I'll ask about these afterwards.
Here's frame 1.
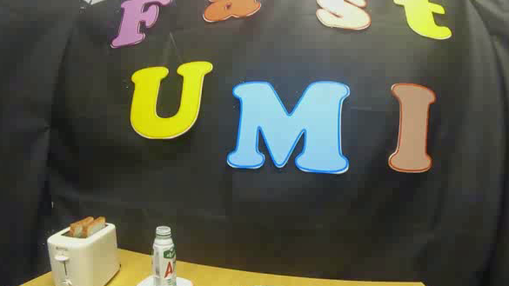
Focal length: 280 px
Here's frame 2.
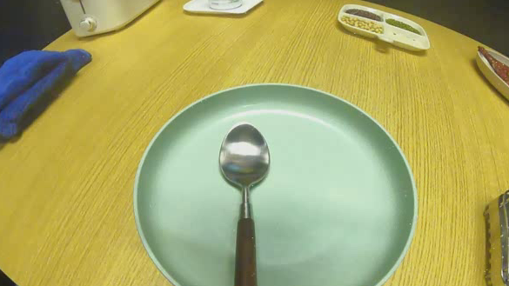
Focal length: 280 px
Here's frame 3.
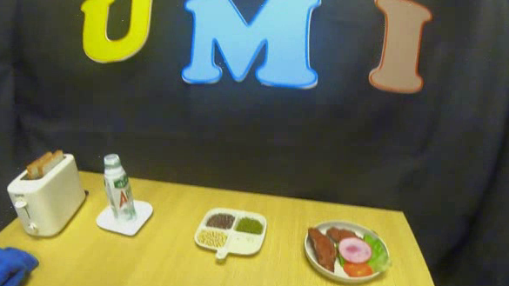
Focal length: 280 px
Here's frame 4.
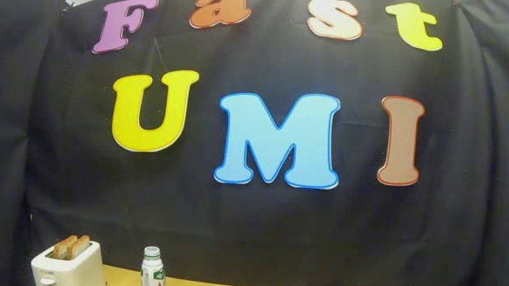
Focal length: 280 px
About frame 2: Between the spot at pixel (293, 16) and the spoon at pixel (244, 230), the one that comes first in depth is the spoon at pixel (244, 230).
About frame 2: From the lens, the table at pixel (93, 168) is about 24 centimetres away.
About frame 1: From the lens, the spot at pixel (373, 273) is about 75 centimetres away.
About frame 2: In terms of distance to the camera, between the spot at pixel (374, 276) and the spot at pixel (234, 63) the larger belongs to the spot at pixel (234, 63).
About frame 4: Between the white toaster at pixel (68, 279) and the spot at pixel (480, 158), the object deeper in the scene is the spot at pixel (480, 158).
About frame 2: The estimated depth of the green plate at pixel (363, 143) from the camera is 24 centimetres.
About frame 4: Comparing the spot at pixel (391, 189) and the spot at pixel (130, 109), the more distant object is the spot at pixel (130, 109).
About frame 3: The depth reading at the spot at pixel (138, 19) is 76 centimetres.
